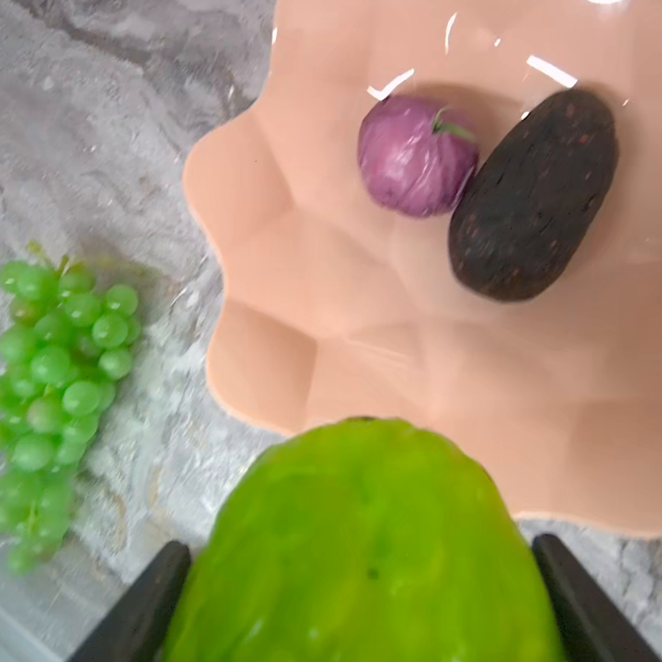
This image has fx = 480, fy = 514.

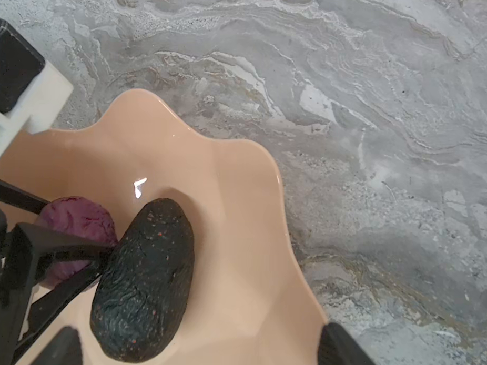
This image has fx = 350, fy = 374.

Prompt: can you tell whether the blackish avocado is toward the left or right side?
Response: left

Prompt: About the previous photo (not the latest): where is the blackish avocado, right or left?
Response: right

